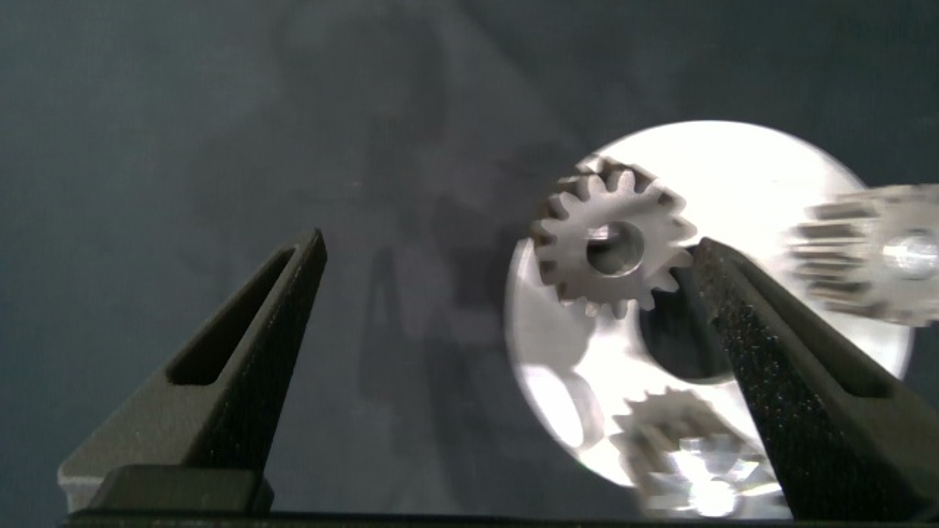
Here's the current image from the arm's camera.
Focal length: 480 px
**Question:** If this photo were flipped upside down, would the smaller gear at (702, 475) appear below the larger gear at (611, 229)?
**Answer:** No.

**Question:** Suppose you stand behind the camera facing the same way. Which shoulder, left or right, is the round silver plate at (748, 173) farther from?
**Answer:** Left.

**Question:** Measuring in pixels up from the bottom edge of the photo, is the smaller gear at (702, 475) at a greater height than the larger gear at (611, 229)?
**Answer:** No.

